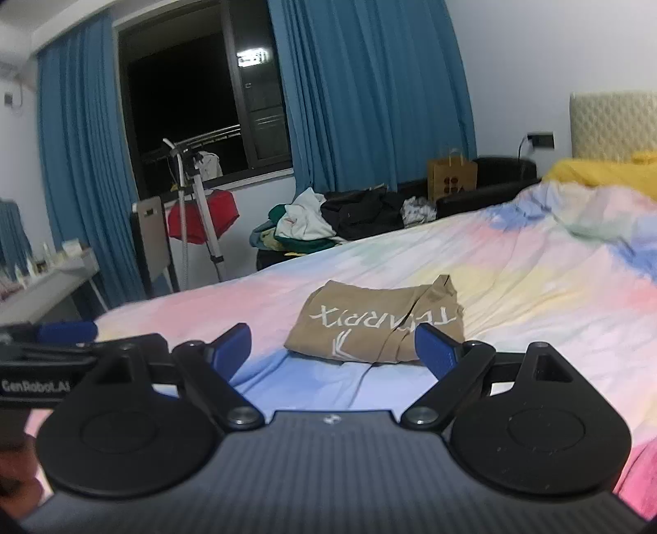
- Of the point at [297, 112] and the point at [339, 274], which one is farther from the camera?
- The point at [297, 112]
- How far from the camera would you say the point at [180, 223] is?
- About 1.29m
- Checking: how far is the point at [511, 68] from my camera right now?
- About 1.39m
- Tell me which of the point at [200, 302] and the point at [186, 43] sits nearer to the lens.
- The point at [200, 302]
- Depth to the point at [431, 270], please.
- About 0.67m
- what's the real distance the point at [431, 270] to the point at [180, 223]
- About 1.14m
